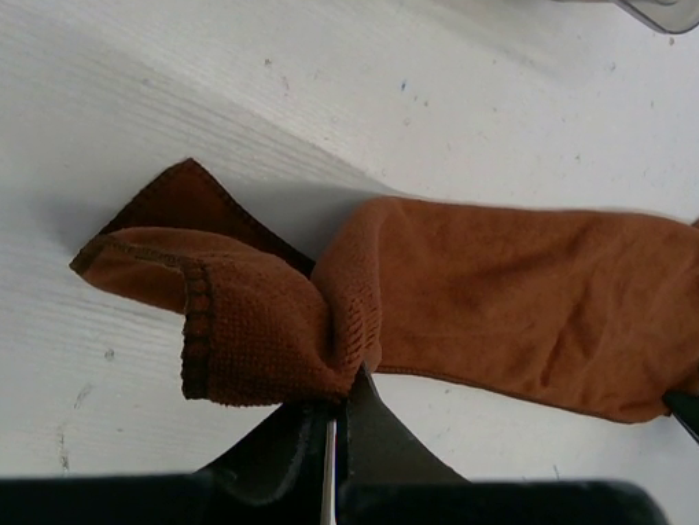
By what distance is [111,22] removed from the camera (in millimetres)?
217

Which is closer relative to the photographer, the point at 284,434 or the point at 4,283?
the point at 284,434

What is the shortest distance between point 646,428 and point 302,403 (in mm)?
543

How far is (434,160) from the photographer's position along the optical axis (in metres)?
0.312

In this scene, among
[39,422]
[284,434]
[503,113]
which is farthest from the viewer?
[503,113]

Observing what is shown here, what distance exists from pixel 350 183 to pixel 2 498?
26.3 cm

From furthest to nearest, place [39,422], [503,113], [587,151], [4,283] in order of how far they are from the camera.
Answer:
[587,151]
[503,113]
[39,422]
[4,283]

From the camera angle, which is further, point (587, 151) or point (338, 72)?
point (587, 151)

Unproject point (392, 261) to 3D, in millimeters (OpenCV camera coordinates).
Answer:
(25, 0, 306)

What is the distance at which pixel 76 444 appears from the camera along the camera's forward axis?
0.252m

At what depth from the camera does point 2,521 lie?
3.2 cm

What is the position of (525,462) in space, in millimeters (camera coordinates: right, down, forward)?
(146, 166, 436)

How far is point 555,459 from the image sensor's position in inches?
18.02

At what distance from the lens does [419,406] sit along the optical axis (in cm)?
35.7

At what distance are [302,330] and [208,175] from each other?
0.144 meters

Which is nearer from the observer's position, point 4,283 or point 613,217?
point 4,283

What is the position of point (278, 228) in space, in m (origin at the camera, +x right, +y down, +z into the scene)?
(-0.036, -0.017, 0.275)

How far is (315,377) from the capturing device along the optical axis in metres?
0.118

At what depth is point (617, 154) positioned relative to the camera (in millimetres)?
394

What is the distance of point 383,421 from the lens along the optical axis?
3.73 inches

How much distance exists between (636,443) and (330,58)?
1.605ft

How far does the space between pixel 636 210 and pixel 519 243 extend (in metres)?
0.141

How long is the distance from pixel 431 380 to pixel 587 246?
153 millimetres
